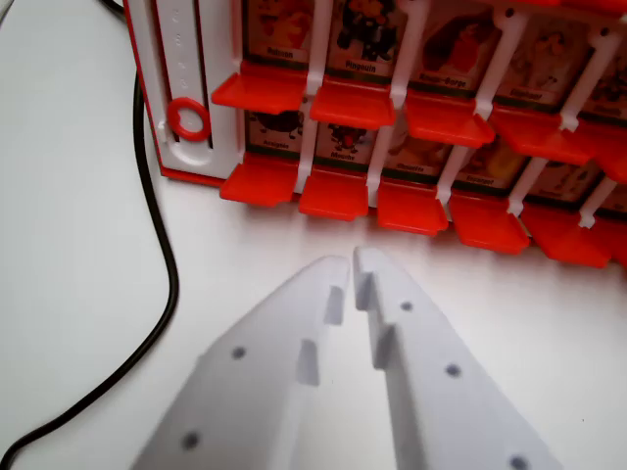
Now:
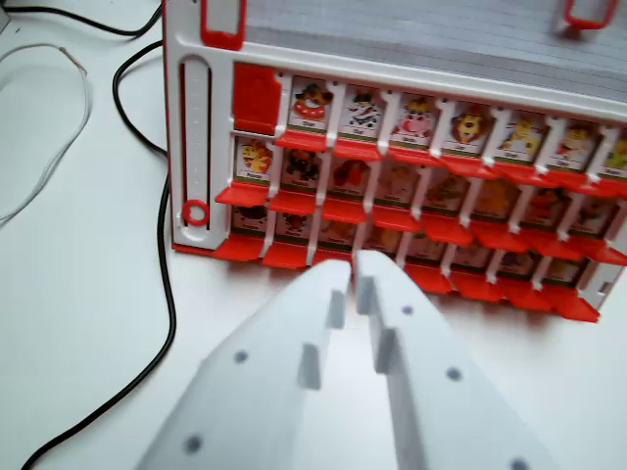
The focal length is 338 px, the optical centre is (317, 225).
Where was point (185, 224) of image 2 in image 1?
[175, 138]
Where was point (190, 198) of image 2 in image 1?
[176, 94]
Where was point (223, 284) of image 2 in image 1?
[241, 228]
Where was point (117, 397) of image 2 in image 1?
[105, 382]
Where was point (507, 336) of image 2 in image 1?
out of view
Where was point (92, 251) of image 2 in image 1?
[54, 177]
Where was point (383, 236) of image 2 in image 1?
[492, 163]
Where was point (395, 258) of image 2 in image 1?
[504, 200]
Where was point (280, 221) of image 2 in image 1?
[324, 136]
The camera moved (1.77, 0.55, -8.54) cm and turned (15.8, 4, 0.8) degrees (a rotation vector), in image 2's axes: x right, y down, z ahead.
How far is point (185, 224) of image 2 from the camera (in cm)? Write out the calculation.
Same point in image 1: (175, 138)
Lens distortion: small
With the camera's turn undone = (175, 138) rotated by (-15.8, -4, -0.8) degrees = (151, 234)
Parallax in x = 151 - 185 = -34 px
Pixels from centre = 151 - 317 = -166 px
Depth = (focal length * move right - pixels from centre * move ahead) / parallax = (338 * 1.77 - (-166) * (-8.54)) / (-34) = (598.26 - 1417.64) / (-34) = -819.38 / (-34) = 24.1 cm
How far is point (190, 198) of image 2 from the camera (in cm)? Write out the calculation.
Same point in image 1: (176, 94)
Lens distortion: small
With the camera's turn undone = (176, 94) rotated by (-15.8, -4, -0.8) degrees = (156, 193)
Parallax in x = 156 - 190 = -34 px
Pixels from centre = 156 - 317 = -161 px
Depth = (focal length * move right - pixels from centre * move ahead) / parallax = (338 * 1.77 - (-161) * (-8.54)) / (-34) = (598.26 - 1374.94) / (-34) = -776.68 / (-34) = 22.8 cm
